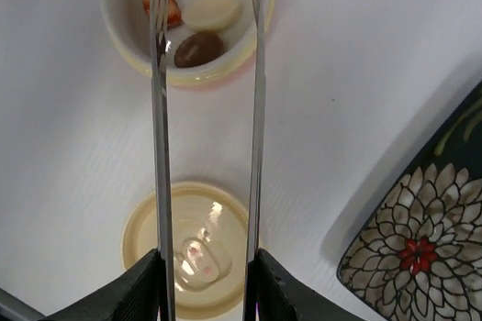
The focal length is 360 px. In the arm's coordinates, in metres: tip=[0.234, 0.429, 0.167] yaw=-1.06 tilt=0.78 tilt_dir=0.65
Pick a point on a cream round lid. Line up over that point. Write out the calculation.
Cream round lid: at (210, 220)
Where the gripper would land: (233, 212)
Offset right in the image ~ -0.018 m
Offset up in the image ~ -0.007 m
Image right, in the arm's axes = (cos(yaw), sin(yaw)) = (cos(-1.06), sin(-1.06)) = (0.489, -0.872)
Image up, in the arm's axes = (-sin(yaw), cos(yaw)) = (0.872, 0.489)
Move = offset right * image right + offset up * image up = -0.018 * (0.489, -0.872) + (-0.007) * (0.872, 0.489) = (-0.015, 0.012) m
Goal = tip + move = (0.234, 0.429) + (-0.015, 0.012) = (0.219, 0.441) m
Distance to move = sqrt((-0.015)**2 + 0.012**2) = 0.019 m
Lined up before moving (within 0.02 m)? 0.019 < 0.02, so yes
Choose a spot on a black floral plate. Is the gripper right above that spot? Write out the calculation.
Black floral plate: at (427, 261)
Where the gripper would land: (233, 212)
Offset right in the image ~ 0.149 m
Offset up in the image ~ -0.034 m
Image right, in the arm's axes = (cos(yaw), sin(yaw)) = (cos(-1.06), sin(-1.06)) = (0.489, -0.872)
Image up, in the arm's axes = (-sin(yaw), cos(yaw)) = (0.872, 0.489)
Move = offset right * image right + offset up * image up = 0.149 * (0.489, -0.872) + (-0.034) * (0.872, 0.489) = (0.043, -0.147) m
Goal = tip + move = (0.234, 0.429) + (0.043, -0.147) = (0.277, 0.282) m
Distance to move = sqrt(0.043**2 + (-0.147)**2) = 0.153 m
Lined up (within 0.02 m)? 0.153 >= 0.02, so no
